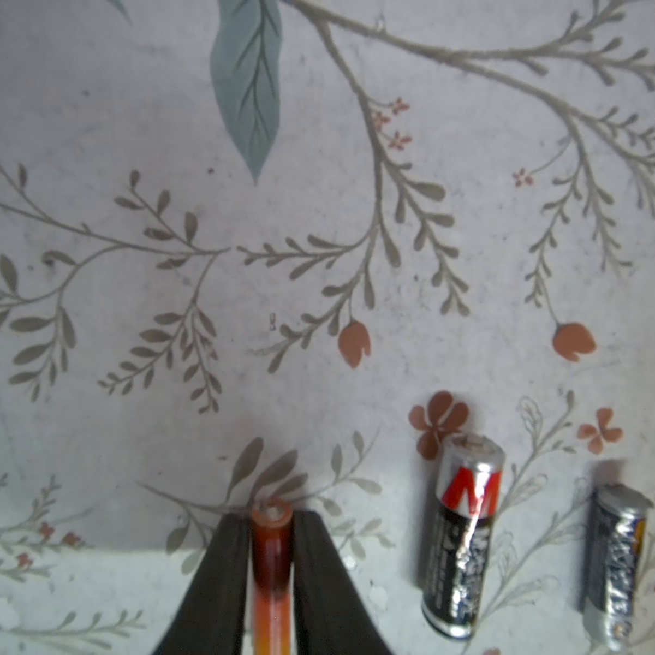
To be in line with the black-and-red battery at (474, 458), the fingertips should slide 4.7 cm to the right.
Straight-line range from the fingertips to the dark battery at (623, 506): 9.0 cm.
